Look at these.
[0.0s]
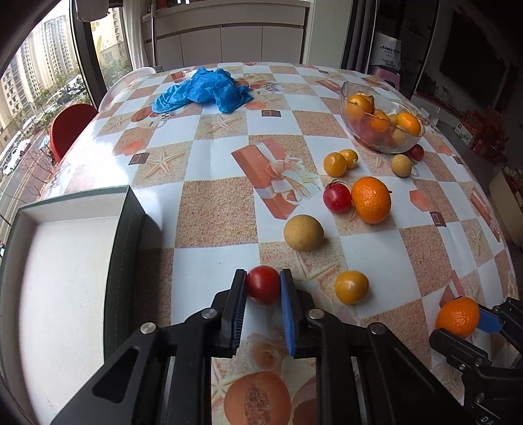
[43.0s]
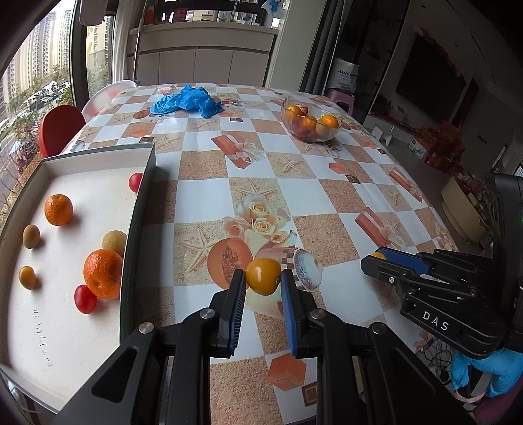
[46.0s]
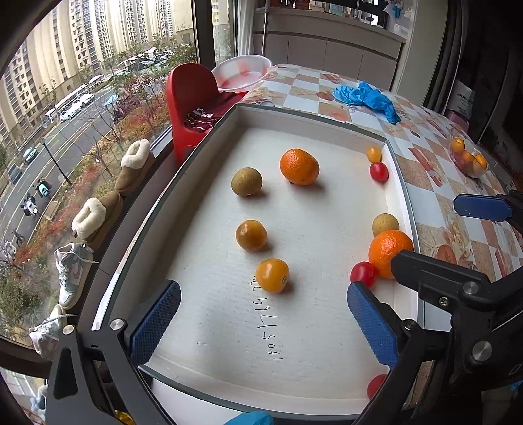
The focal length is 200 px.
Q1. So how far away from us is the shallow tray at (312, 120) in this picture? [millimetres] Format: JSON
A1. {"answer_mm": 226}

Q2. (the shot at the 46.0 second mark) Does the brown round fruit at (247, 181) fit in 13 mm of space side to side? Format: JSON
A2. {"answer": false}

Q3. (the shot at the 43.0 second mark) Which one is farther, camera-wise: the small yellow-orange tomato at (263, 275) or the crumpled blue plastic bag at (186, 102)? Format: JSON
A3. {"answer": "crumpled blue plastic bag"}

